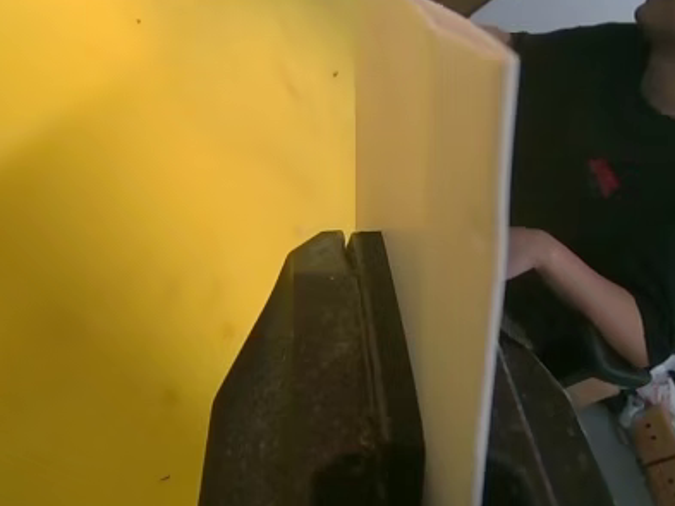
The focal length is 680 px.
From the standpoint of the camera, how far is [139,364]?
13.7cm

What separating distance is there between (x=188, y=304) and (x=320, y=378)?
9.8 centimetres

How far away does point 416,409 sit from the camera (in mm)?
63

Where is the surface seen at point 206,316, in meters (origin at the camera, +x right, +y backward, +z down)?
(-0.031, -0.161, 0.015)

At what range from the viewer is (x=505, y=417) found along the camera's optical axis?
0.064m

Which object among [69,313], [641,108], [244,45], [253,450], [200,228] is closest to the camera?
[253,450]

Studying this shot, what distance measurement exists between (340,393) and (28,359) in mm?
78

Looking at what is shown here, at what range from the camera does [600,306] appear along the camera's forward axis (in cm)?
91.6

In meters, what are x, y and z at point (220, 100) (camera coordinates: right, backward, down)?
(-0.037, -0.212, -0.049)

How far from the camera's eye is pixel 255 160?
211mm

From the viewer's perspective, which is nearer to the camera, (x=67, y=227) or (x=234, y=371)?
(x=234, y=371)

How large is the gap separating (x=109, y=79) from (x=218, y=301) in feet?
0.216

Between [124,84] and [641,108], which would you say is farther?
[641,108]

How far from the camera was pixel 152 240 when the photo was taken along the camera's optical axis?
0.158m

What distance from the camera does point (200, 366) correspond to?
0.496 ft

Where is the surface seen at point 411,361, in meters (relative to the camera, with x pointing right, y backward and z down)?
(0.007, -0.066, 0.010)

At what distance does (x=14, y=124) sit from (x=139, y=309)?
1.91 inches

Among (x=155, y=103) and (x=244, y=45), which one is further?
(x=244, y=45)

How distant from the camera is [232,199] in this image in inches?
7.55

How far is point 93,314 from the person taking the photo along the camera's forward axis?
0.134 m

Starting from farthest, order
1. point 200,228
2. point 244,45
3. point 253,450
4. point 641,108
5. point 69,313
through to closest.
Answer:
point 641,108
point 244,45
point 200,228
point 69,313
point 253,450

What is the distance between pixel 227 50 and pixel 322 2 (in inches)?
4.64
